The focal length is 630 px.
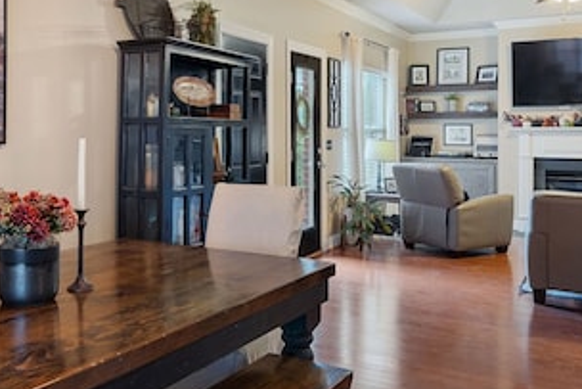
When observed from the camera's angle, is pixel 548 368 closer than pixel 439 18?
Yes

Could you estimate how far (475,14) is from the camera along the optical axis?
8.56 meters

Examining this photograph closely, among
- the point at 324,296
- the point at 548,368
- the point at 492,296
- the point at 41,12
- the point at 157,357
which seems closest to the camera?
the point at 157,357

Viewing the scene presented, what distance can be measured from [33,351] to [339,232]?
6042mm

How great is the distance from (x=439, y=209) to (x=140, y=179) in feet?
12.9

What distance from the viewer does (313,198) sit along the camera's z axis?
6.69 metres

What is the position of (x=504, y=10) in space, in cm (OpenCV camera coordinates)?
(271, -239, 841)

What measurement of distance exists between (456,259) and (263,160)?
7.96ft

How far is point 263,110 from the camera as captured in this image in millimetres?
5369

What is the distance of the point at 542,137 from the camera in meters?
8.43

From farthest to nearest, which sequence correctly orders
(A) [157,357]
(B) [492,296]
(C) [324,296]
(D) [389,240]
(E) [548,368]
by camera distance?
(D) [389,240] > (B) [492,296] > (E) [548,368] > (C) [324,296] > (A) [157,357]

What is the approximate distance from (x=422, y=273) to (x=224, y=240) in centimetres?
348

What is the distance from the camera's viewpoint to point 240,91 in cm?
451

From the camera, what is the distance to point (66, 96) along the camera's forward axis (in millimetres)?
3250

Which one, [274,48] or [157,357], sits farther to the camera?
[274,48]

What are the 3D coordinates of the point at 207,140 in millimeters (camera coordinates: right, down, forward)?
(-524, -336, 3896)

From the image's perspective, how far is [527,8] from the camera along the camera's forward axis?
27.2ft

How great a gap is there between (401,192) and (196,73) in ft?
11.6

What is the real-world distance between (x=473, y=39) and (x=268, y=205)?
24.5 feet

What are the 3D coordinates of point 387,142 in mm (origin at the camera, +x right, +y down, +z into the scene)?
(1113, -629, 7687)

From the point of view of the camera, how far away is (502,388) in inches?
133

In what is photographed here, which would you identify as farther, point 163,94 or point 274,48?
point 274,48
